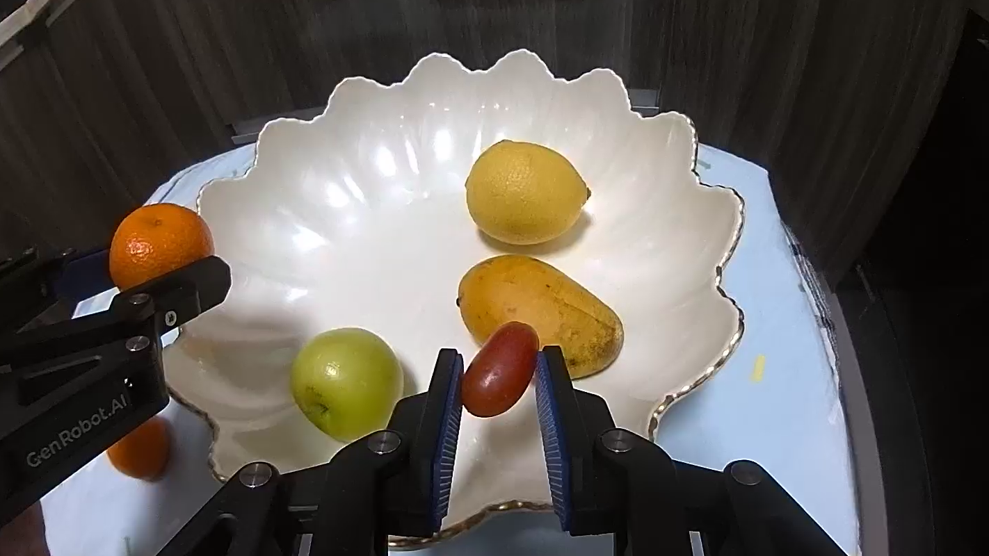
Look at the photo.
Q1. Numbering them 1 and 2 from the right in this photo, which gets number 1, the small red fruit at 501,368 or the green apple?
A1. the small red fruit

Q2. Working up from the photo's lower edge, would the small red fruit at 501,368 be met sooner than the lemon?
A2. yes

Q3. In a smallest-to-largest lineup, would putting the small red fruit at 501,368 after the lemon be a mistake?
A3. yes

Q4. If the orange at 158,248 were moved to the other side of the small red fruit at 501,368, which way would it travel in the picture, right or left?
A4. right

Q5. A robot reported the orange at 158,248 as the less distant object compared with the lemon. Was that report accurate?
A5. yes

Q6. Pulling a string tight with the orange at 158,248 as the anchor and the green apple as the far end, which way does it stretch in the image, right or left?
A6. right

